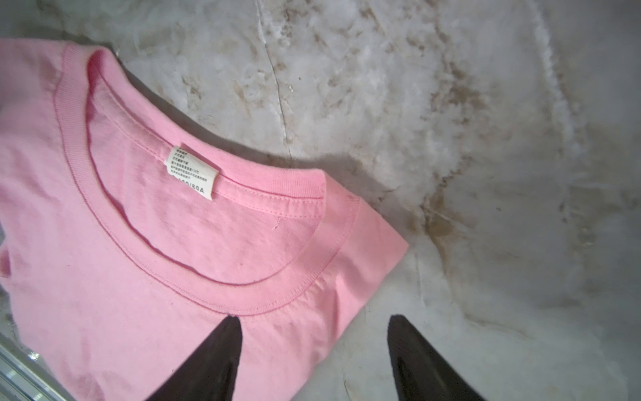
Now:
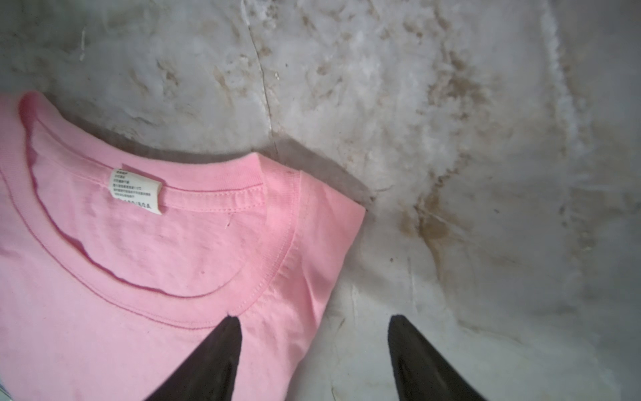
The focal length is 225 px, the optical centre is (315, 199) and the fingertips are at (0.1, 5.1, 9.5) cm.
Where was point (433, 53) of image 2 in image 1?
[434, 64]
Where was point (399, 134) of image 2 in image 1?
[404, 138]
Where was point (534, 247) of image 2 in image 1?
[536, 243]
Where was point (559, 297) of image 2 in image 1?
[562, 291]
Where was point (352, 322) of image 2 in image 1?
[362, 316]
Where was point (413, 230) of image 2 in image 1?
[419, 228]
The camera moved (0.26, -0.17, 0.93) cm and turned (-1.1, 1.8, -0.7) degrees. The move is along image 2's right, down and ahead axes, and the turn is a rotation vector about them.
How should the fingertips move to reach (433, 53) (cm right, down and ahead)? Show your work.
Match in image 1: (434, 64)
Lens distortion: small
Without the rotation = (434, 64) rotated by (1.1, -1.8, 0.7) degrees = (428, 62)
Parallax in y = 62 - 53 = 9 px, too small to triangulate
Estimated depth ~ 9.6 cm
Right of the camera ~ 5.1 cm
Down from the camera ~ -5.8 cm
From the fingertips = (right, down, depth) - fingertips = (5.1, -5.8, 9.6) - (0.1, 5.1, 9.5) = (5.0, -10.9, 0.1) cm
Would closing now pinch that exact spot? no
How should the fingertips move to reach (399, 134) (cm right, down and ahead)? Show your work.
Match in image 1: (404, 138)
Lens distortion: small
Without the rotation = (404, 138) rotated by (1.1, -1.8, 0.7) degrees = (397, 135)
Parallax in x = 397 - 399 = -2 px, too small to triangulate
Estimated depth ~ 10.6 cm
Right of the camera ~ 4.0 cm
Down from the camera ~ -2.9 cm
From the fingertips = (right, down, depth) - fingertips = (4.0, -2.9, 10.6) - (0.1, 5.1, 9.5) = (3.9, -8.0, 1.1) cm
Would closing now pinch that exact spot? no
